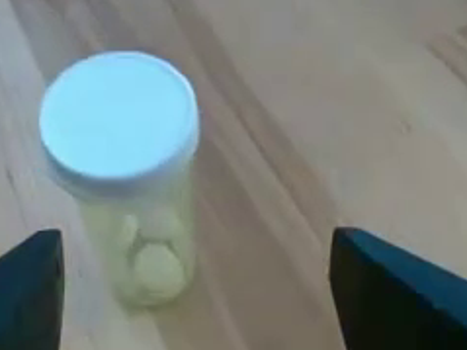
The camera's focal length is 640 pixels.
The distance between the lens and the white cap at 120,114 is 0.105 m.
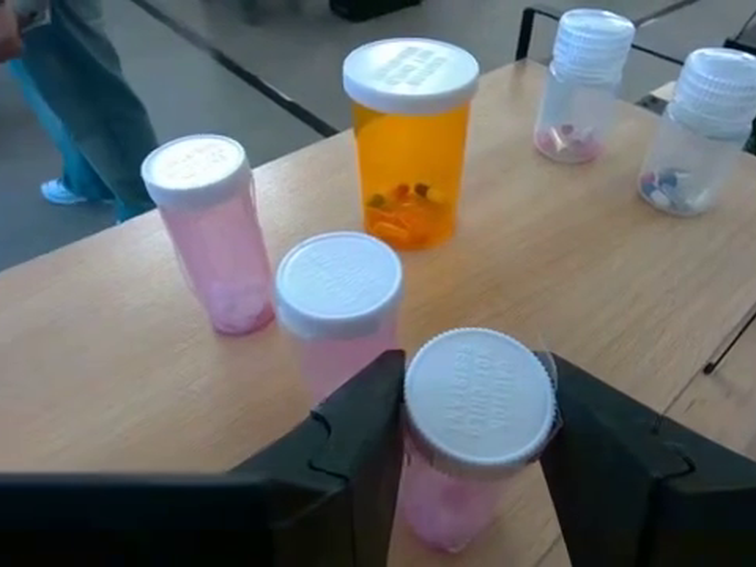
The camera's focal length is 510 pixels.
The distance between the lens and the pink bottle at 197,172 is 0.134 m.
